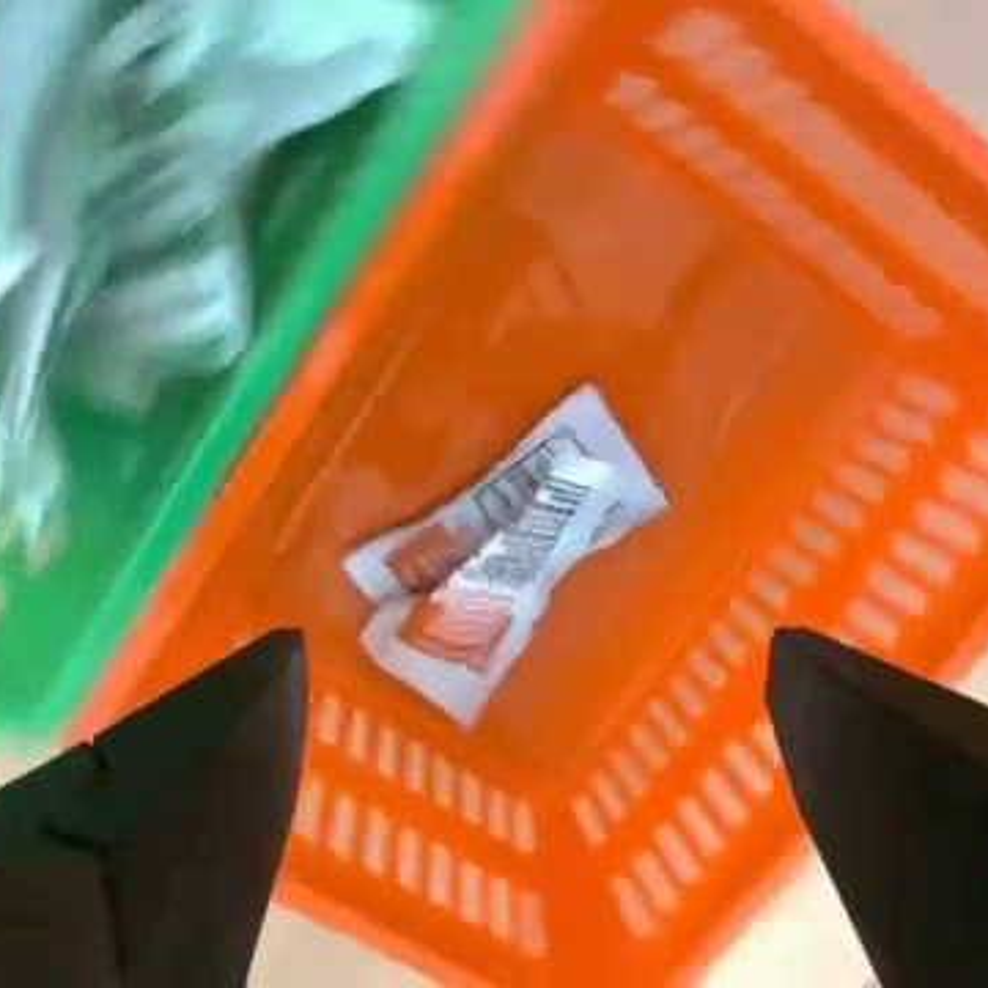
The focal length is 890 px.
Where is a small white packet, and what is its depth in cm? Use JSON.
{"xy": [448, 640], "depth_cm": 18.5}
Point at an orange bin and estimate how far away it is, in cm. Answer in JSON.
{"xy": [714, 231], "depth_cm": 16.9}
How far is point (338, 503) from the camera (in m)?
0.177
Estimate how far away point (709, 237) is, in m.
0.169
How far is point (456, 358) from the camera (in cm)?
17.1
